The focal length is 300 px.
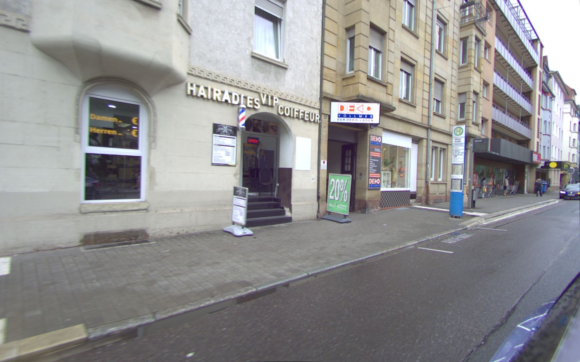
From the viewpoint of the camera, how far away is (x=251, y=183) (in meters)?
11.6

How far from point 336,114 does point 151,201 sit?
656cm

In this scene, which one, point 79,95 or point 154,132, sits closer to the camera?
point 79,95

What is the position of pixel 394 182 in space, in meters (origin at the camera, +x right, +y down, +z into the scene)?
(5.56, 0.22, 15.32)

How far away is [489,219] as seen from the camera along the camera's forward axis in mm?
11492

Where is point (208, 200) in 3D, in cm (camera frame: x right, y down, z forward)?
(-190, 55, 736)

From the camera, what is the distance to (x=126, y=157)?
20.6 ft

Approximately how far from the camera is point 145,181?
657cm

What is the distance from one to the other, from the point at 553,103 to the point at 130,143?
52.4 m

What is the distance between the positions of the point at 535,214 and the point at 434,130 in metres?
5.81

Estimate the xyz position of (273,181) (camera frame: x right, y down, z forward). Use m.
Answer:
(-0.47, 0.15, 11.39)

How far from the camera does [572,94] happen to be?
195ft

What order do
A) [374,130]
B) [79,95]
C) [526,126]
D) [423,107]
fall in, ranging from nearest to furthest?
1. [79,95]
2. [374,130]
3. [423,107]
4. [526,126]

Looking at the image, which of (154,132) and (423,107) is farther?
(423,107)

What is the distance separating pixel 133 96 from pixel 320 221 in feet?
19.9

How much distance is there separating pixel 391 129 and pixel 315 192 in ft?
18.3

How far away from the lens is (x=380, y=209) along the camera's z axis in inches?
495

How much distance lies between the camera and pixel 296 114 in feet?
30.1

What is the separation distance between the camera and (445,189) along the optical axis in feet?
57.1

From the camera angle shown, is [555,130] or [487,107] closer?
[487,107]

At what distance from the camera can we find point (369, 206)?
39.7ft

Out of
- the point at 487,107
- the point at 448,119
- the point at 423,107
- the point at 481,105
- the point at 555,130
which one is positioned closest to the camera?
the point at 423,107

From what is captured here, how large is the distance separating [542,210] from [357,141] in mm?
11846
